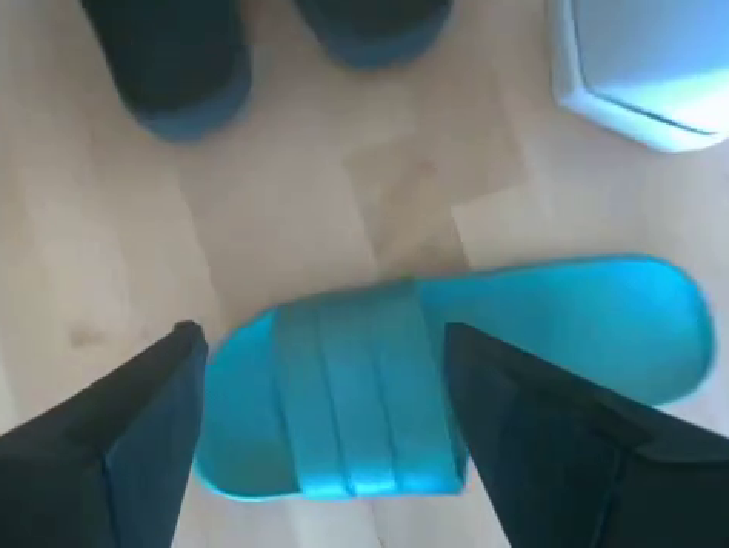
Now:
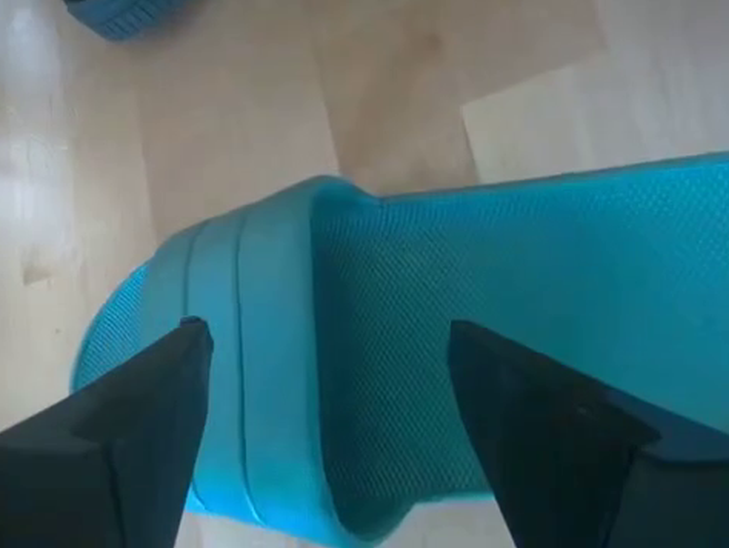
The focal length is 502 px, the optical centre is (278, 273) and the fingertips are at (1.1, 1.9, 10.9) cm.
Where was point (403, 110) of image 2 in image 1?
[412, 206]
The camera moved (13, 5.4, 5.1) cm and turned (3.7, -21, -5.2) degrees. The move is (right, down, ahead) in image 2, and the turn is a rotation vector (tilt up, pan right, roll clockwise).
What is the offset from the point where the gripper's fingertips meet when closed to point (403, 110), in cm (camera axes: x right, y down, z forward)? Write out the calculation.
Match in image 1: (412, 206)
Lens distortion: small
With the camera's turn undone = (412, 206) rotated by (-3.7, 21, 5.2) degrees = (646, 253)
Parallax in x = 646 - 403 = 243 px
Pixels from centre = 646 - 278 = 368 px
Depth = (focal length × move right - pixels from centre × move ahead) / parallax = (502 × 13 - 368 × 5.1) / 243 = (6526 - 1876.8) / 243 = 4649.2 / 243 = 19.1 cm
Right of the camera = (x - centre x) × depth / focal length = (403 - 278) × 19.1 / 502 = 4.8 cm
Down from the camera = (y - centre y) × depth / focal length = (110 - 273) × 19.1 / 502 = -6.2 cm
Offset = (right, down, depth) - fingertips = (4.8, -6.2, 19.1) - (1.1, 1.9, 10.9) = (3.7, -8.1, 8.2) cm
Is that point where the fingertips would close? no
